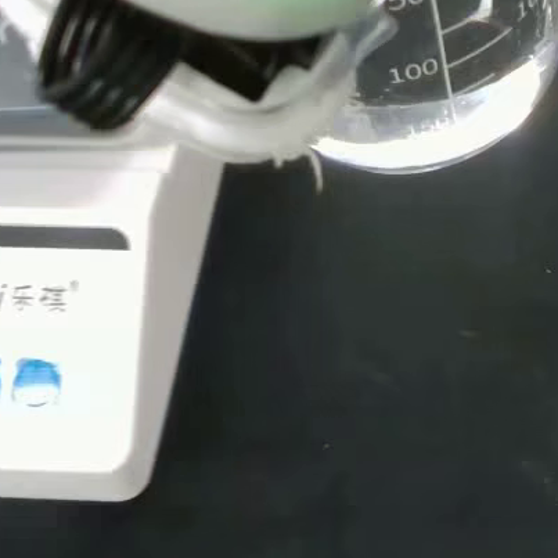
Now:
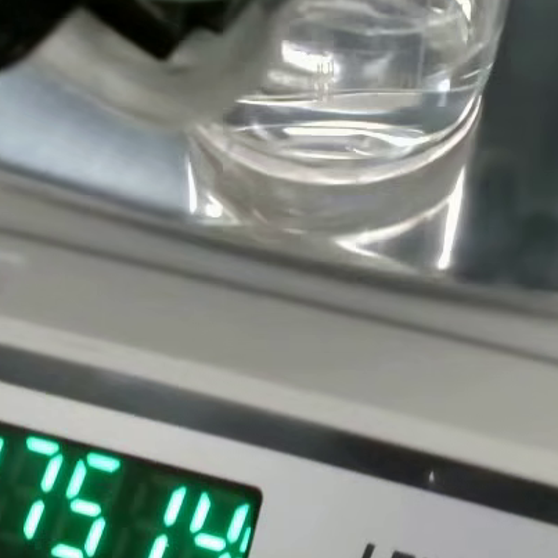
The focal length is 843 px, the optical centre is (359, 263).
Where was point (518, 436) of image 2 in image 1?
[10, 207]
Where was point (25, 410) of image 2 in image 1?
out of view
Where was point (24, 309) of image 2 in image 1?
out of view
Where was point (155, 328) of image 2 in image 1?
out of view
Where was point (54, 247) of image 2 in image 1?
out of view
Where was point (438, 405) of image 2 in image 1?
out of view
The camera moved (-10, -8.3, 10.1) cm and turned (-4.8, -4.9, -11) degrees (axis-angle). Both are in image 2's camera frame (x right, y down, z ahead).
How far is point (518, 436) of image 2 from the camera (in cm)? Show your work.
In image 1: (10, 207)
Lens distortion: small
With the camera's turn undone = (10, 207) rotated by (4.8, 4.9, 11) degrees = (111, 81)
Parallax in x = 111 − 518 = -407 px
Pixels from centre = 111 − 359 = -248 px
Depth = (focal length × move right − pixels from centre × move ahead) / parallax = (843 × (-10) − (-248) × 10.1) / (-407) = (-8430 − (-2504.8)) / (-407) = -5925.2 / (-407) = 14.6 cm
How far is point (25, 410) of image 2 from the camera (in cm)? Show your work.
In image 1: out of view, so can't triangulate
Depth by eye ≈ 14.7 cm
